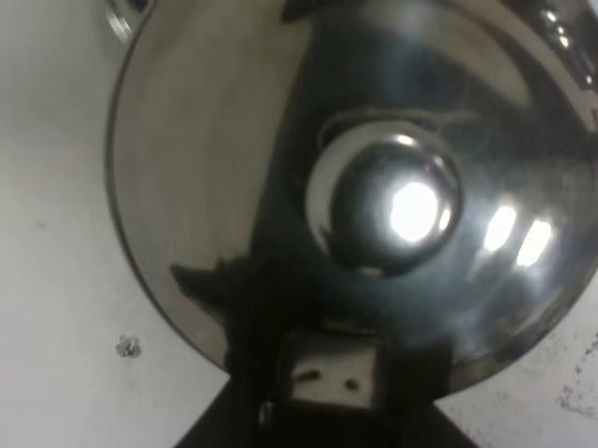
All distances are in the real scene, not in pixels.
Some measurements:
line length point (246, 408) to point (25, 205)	0.187 m
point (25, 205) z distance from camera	0.240 m
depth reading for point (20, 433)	0.269 m
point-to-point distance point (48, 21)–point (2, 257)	0.102 m
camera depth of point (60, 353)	0.253 m
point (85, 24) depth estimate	0.216 m
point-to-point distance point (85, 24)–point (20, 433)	0.188 m
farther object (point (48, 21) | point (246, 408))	Point (48, 21)
